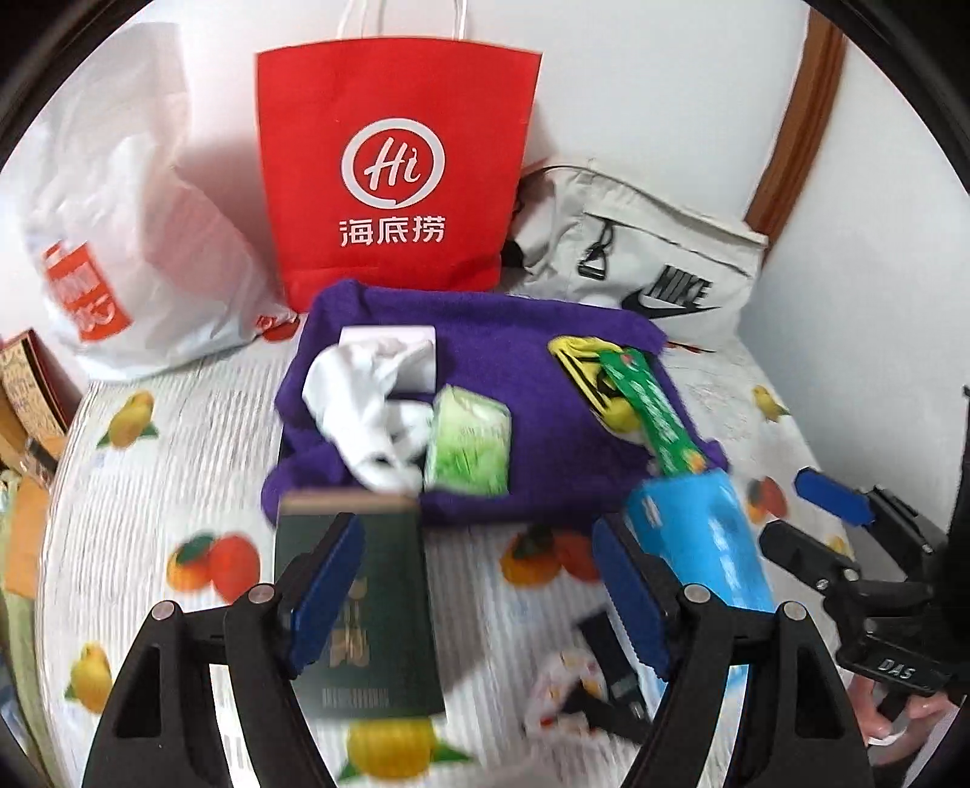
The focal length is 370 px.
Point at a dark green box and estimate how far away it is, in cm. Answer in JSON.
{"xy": [357, 606], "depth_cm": 15.1}
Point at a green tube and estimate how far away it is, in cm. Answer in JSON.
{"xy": [655, 407], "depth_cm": 28.1}
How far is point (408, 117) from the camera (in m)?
0.216
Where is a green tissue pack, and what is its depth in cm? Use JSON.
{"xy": [467, 448], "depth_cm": 24.4}
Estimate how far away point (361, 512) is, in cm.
17.9
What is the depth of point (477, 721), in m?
0.172
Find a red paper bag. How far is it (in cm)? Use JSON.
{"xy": [394, 169], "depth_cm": 25.1}
